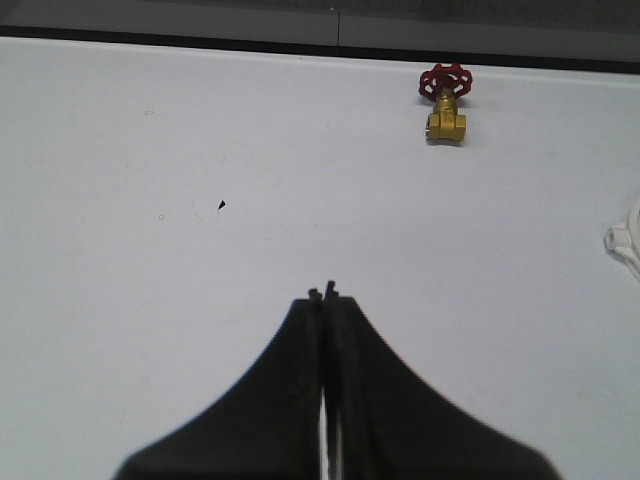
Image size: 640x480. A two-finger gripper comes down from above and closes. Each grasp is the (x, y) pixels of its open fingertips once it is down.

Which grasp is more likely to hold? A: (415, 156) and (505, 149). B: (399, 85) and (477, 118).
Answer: B

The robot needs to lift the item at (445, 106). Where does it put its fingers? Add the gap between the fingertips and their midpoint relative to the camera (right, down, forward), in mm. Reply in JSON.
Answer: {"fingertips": [[422, 105], [465, 109]], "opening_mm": 42, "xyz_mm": [122, -109, 488]}

